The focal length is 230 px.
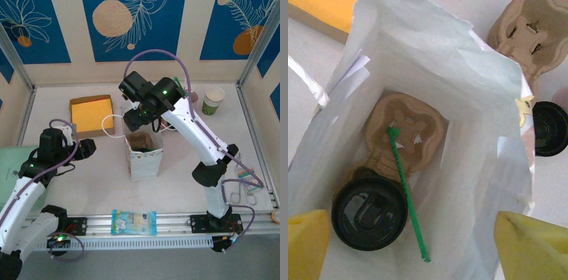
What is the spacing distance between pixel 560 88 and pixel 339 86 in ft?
1.412

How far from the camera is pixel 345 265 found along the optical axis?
0.234m

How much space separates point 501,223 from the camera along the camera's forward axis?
91 millimetres

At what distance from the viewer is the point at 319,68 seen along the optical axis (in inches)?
14.12

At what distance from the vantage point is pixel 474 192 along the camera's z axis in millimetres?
187

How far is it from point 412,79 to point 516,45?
21.9 centimetres

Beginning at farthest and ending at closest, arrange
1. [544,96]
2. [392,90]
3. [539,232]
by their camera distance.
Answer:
[544,96] > [392,90] > [539,232]

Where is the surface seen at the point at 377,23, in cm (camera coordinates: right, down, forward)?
(-3.3, -7.5, 14.5)

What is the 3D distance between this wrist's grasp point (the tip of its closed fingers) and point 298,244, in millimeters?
43

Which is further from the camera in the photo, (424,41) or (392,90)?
(392,90)

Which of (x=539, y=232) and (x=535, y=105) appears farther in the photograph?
(x=535, y=105)

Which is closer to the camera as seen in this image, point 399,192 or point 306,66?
point 399,192

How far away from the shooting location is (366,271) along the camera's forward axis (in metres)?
0.245

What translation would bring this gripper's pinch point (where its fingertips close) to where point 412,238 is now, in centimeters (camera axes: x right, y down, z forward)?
(-1.3, 8.9, 18.8)

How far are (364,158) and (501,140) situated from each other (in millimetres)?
237

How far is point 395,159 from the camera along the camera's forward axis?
1.125ft

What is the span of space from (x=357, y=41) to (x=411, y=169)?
24.4 cm

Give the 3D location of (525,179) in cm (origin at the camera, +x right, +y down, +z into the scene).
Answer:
(5.6, 2.3, 13.6)

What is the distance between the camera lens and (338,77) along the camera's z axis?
0.118m

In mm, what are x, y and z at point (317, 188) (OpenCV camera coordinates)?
(-111, 49, 221)

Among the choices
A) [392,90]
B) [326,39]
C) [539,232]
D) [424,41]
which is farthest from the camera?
[326,39]

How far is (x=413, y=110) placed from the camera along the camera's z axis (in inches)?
13.37

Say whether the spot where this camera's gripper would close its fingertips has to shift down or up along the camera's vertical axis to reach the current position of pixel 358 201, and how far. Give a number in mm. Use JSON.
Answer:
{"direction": "down", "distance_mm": 36}

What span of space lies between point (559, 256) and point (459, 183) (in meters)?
0.160

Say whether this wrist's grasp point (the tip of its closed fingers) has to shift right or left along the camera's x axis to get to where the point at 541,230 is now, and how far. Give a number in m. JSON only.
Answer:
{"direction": "right", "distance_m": 0.043}

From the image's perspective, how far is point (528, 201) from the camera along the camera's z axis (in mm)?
129

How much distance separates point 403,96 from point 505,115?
0.194 m
